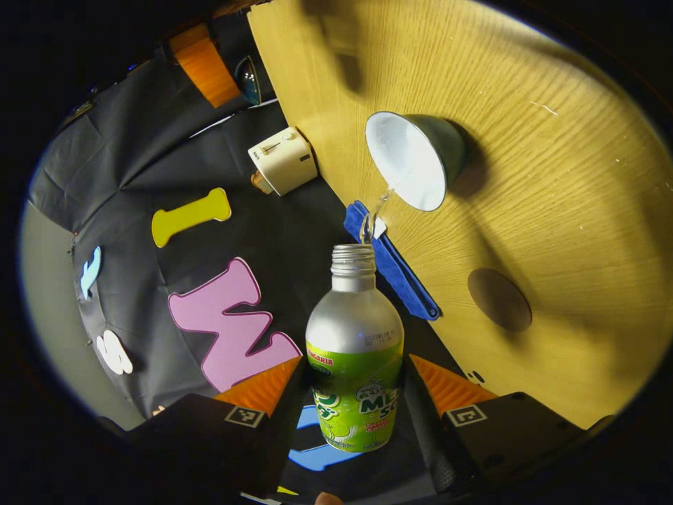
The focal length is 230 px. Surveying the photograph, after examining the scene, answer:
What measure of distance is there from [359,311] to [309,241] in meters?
0.487

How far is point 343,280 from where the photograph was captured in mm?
113

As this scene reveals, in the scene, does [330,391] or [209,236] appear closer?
[330,391]

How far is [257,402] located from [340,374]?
0.045 m

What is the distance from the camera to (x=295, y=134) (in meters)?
0.498

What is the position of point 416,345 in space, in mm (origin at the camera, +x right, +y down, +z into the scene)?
(206, 276, 512)

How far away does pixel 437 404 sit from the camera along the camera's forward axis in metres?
0.068

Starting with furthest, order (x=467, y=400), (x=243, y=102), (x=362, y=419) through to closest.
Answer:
(x=243, y=102), (x=362, y=419), (x=467, y=400)

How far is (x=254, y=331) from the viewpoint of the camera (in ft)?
1.569

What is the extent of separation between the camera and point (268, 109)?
0.534 m

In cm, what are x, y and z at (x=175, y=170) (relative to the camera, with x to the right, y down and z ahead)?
(-49.2, -28.0, 50.8)

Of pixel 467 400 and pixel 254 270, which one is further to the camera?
pixel 254 270

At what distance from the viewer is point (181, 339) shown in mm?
466

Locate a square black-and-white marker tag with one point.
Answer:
(245,416)

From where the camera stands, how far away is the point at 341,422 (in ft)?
0.329

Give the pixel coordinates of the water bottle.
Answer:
(353,350)

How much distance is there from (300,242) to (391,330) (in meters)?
0.497

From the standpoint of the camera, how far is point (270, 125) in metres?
0.556

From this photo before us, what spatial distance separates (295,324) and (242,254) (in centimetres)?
24.5
